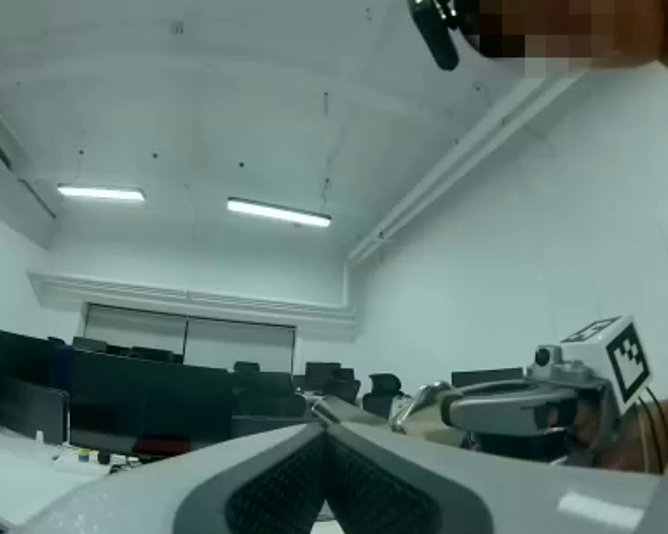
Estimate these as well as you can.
How far does the spot at pixel (422, 335) lie from the point of view of this shot?
(A) 1.30 m
(B) 0.89 m
(C) 2.80 m
(D) 1.91 m
C
Is the spot at pixel (211, 238) nearer the camera than the spot at pixel (372, 180), or is it the reverse?
(A) the spot at pixel (372, 180)
(B) the spot at pixel (211, 238)
A
Where along the depth axis is the spot at pixel (395, 175), counting from the camera?
(A) 6.12 m
(B) 3.20 m
B
The spot at pixel (435, 210): less than 7 m from camera?
(A) No
(B) Yes
B
Depth reading at the spot at pixel (122, 253)?
(A) 3.53 m
(B) 5.31 m
A
